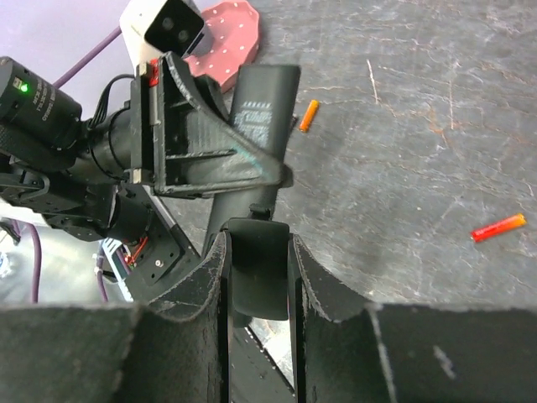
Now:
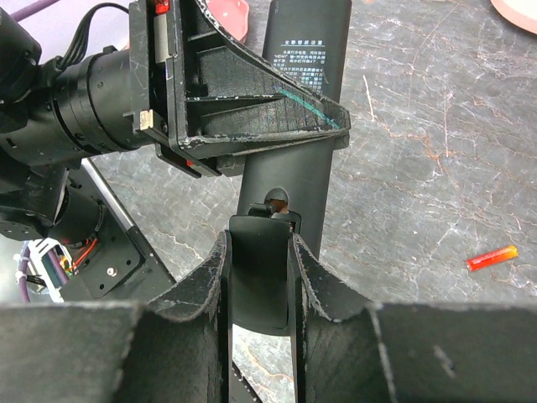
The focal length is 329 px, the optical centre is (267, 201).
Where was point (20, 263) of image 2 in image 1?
[97, 260]
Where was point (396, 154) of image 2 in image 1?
[399, 133]
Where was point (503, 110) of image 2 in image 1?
[514, 70]
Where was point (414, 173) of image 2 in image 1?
[418, 149]
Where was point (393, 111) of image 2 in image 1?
[397, 90]
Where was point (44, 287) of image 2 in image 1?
[115, 278]
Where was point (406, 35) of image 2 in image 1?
[410, 10]
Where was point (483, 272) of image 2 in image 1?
[490, 243]
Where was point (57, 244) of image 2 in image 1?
[121, 244]
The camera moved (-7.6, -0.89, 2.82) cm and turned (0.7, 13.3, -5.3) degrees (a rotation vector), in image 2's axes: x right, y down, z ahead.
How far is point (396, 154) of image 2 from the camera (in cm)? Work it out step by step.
Match in image 1: (399, 133)
Lens distortion: small
With the camera's turn undone = (399, 133) rotated by (-0.7, -13.3, 5.3) degrees = (321, 150)
Shift in x = 321 - 396 = -75 px
Pixels from centre = 321 - 267 = 54 px
Depth = (focal length × move right - pixels from centre × move ahead) / shift = (329 × (-7.6) - 54 × 2.82) / (-75) = (-2500.4 - 152.28) / (-75) = -2652.68 / (-75) = 35.4 cm
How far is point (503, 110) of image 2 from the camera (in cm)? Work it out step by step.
Match in image 1: (514, 70)
Lens distortion: small
With the camera's turn undone = (514, 70) rotated by (-0.7, -13.3, 5.3) degrees = (419, 108)
Shift in x = 419 - 503 = -84 px
Pixels from centre = 419 - 267 = 152 px
Depth = (focal length × move right - pixels from centre × move ahead) / shift = (329 × (-7.6) - 152 × 2.82) / (-84) = (-2500.4 - 428.64) / (-84) = -2929.04 / (-84) = 34.9 cm
